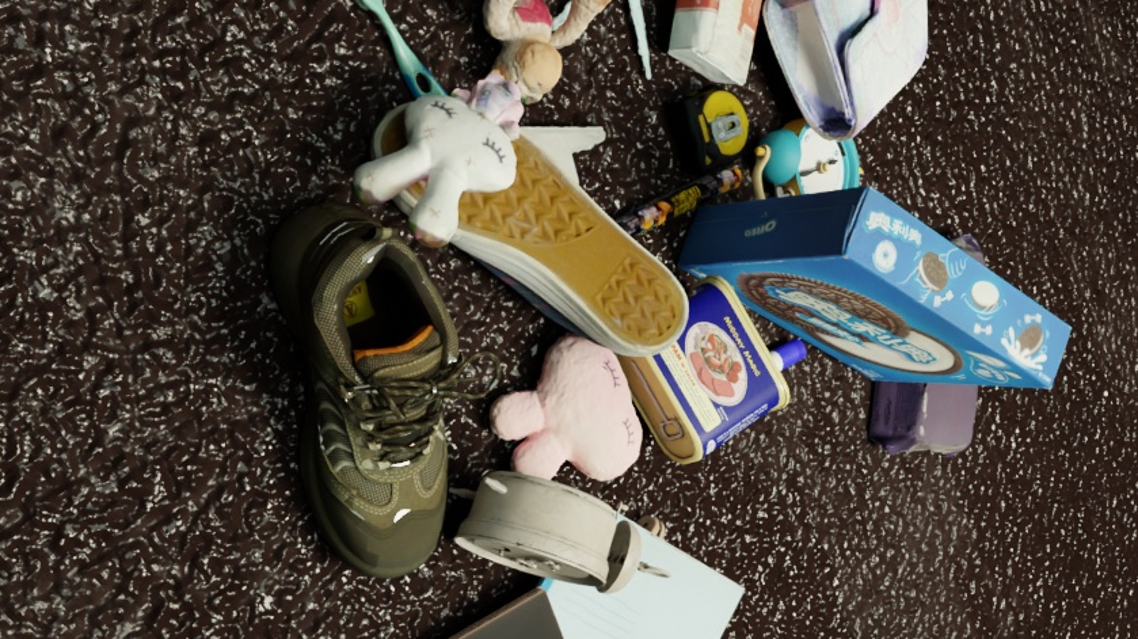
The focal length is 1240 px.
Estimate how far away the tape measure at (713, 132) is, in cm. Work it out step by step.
Edges: (698, 92), (727, 167)
Actual span across the view ≈ 6.1 cm
Span in the image = √((727 − 698)² + (167 − 92)²) = 80 px
Distance from the camera = focal length × actual span ÷ span in the image = 1240 × 6.1 ÷ 80 = 94.5 cm
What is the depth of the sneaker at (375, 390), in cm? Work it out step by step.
Edges: (342, 202), (401, 577)
Actual span across the view ≈ 22.7 cm
Span in the image = √((401 − 342)² + (577 − 202)²) = 380 px
Distance from the camera = focal length × actual span ÷ span in the image = 1240 × 22.7 ÷ 380 = 74.1 cm
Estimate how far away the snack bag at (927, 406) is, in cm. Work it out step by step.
Edges: (957, 236), (935, 454)
Actual span across the view ≈ 19.7 cm
Span in the image = √((957 − 935)² + (454 − 236)²) = 219 px
Distance from the camera = focal length × actual span ÷ span in the image = 1240 × 19.7 ÷ 219 = 111.5 cm
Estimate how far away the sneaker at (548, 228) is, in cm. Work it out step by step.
Edges: (380, 120), (685, 326)
Actual span across the view ≈ 24.5 cm
Span in the image = √((685 − 380)² + (326 − 120)²) = 368 px
Distance from the camera = focal length × actual span ÷ span in the image = 1240 × 24.5 ÷ 368 = 82.6 cm
